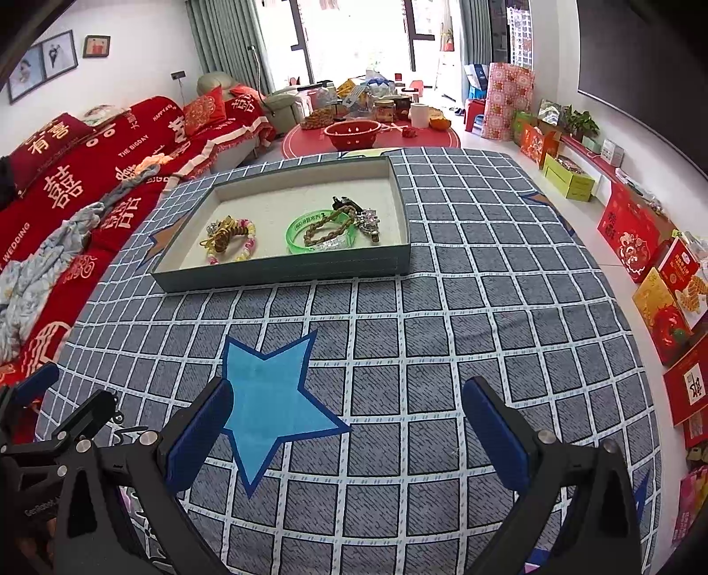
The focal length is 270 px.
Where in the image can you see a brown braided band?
[330, 226]

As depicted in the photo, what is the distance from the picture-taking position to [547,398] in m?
0.154

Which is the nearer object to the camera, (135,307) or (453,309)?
(453,309)

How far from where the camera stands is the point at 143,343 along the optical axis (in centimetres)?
24.1

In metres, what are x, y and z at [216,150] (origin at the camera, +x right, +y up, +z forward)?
(-0.780, 0.908, 1.308)

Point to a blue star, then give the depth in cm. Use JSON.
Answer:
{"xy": [277, 398], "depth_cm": 19.0}

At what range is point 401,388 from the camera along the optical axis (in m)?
0.183

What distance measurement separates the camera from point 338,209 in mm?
297

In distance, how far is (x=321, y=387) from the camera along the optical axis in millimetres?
191

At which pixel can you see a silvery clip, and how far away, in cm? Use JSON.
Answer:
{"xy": [370, 224], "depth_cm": 27.7}

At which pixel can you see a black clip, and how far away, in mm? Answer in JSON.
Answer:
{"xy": [344, 204], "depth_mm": 302}

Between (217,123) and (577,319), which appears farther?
(217,123)

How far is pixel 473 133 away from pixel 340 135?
82.57 inches

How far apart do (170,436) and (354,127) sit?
0.970 metres

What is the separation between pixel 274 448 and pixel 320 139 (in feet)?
3.348

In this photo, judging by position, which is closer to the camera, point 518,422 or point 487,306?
point 518,422

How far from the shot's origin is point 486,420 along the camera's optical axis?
0.080 metres

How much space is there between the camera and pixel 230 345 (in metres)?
0.224

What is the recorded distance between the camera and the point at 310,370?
0.658ft

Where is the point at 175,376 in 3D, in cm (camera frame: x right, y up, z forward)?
(-15.9, -6.9, 21.0)

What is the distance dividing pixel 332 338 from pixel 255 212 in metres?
0.240
